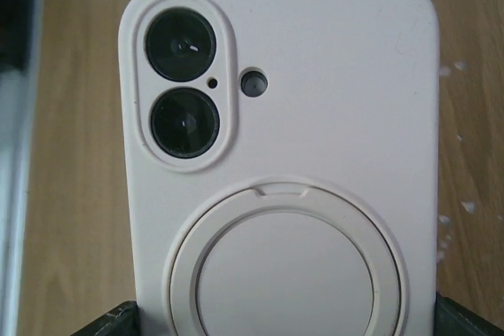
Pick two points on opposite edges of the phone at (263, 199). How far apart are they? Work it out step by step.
Physical span ≈ 7.3 cm
Edge pixels: (129, 199), (436, 199)
Span in the image = 436 - 129 = 307 px
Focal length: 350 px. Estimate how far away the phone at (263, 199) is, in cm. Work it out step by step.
Distance = focal length * physical span / span in the image = 350 * 7.3 / 307 = 8.3 cm
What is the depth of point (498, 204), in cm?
19.0
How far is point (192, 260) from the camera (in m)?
0.082
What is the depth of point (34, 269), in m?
0.262
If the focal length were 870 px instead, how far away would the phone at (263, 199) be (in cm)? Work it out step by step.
Distance = focal length * physical span / span in the image = 870 * 7.3 / 307 = 20.7 cm
